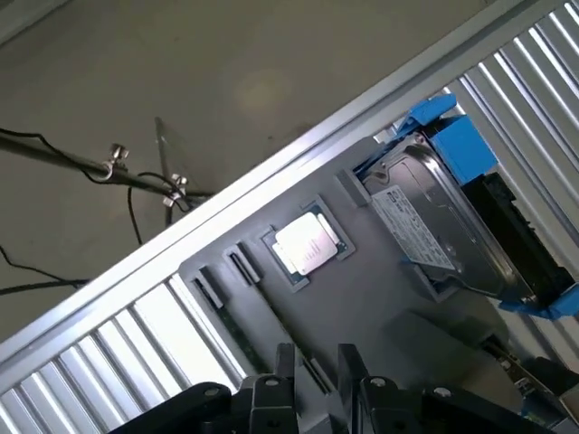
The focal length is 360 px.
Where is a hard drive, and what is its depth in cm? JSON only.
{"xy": [419, 201], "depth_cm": 19.6}
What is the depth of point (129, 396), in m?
0.312
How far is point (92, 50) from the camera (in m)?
1.241
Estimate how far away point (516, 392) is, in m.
0.166
